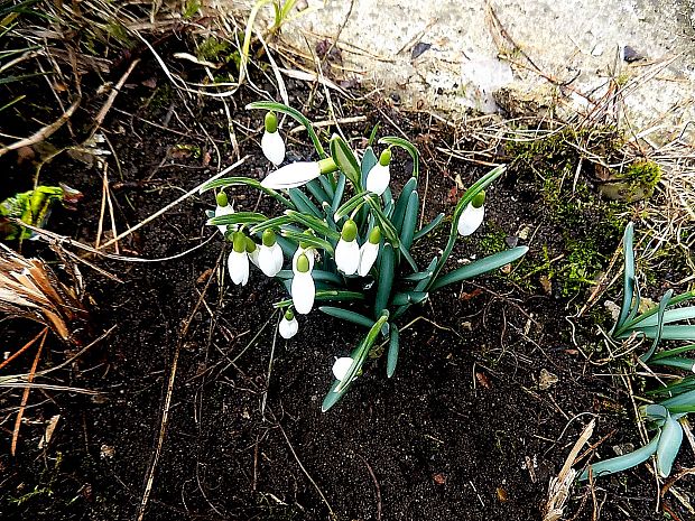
greater longest dimension the snowdrop flower at (x=297, y=174) vs the small stick at (x=173, y=204) = small stick
the green leaf at (x=457, y=215) z-depth (m) = 0.404
the white snowdrop bloom at (x=303, y=287) width, estimated (m) = 0.010
physical length of the white snowdrop bloom at (x=303, y=287) (m) = 0.025
